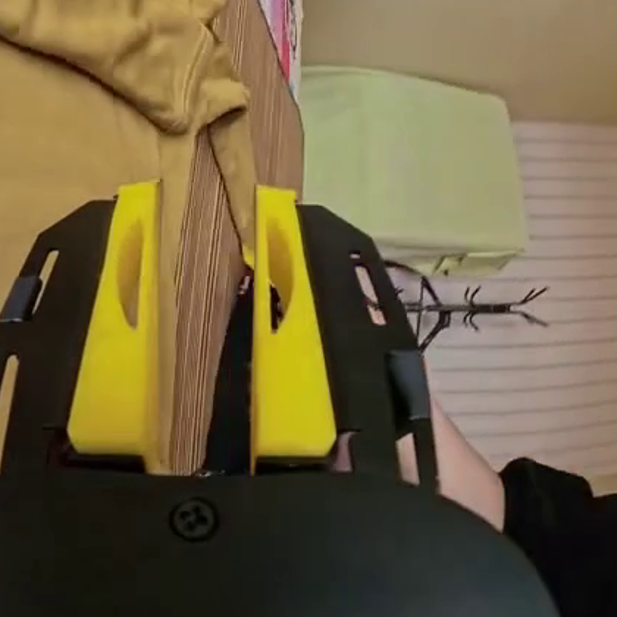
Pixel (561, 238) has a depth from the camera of 2.891 m.
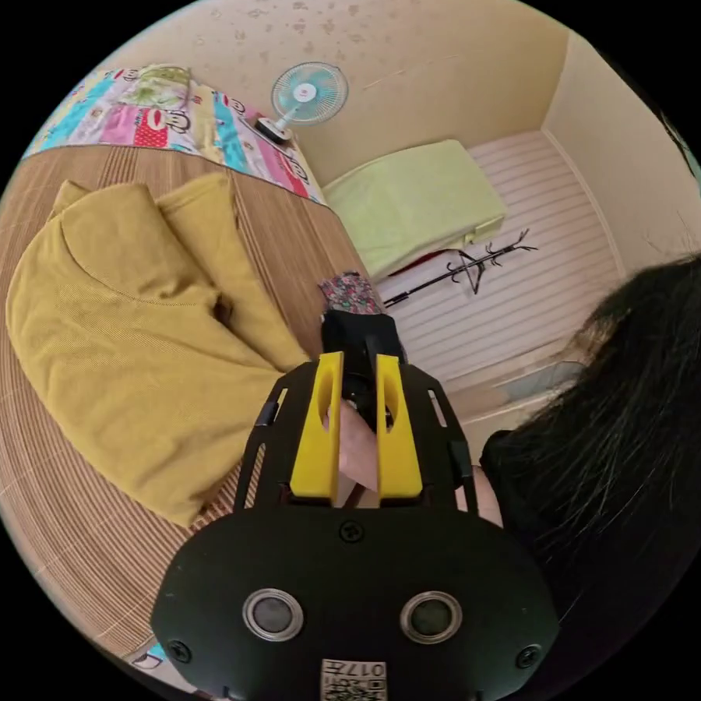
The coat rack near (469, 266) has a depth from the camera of 2.168 m.
